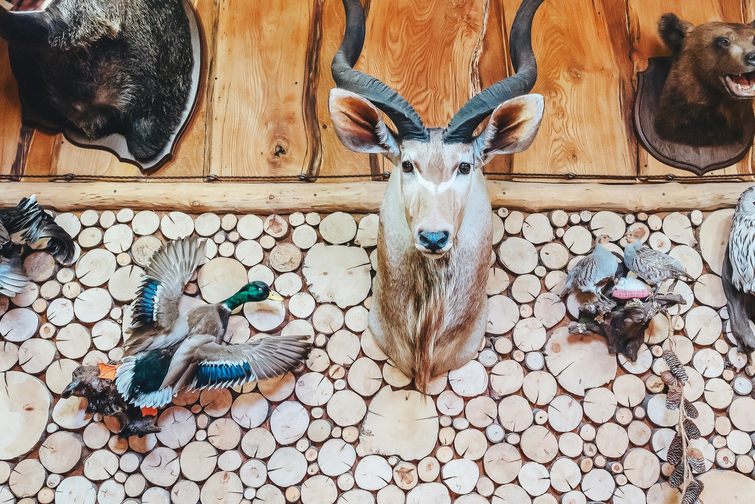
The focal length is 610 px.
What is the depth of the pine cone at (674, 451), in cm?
217.4
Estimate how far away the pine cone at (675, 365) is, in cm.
219.3
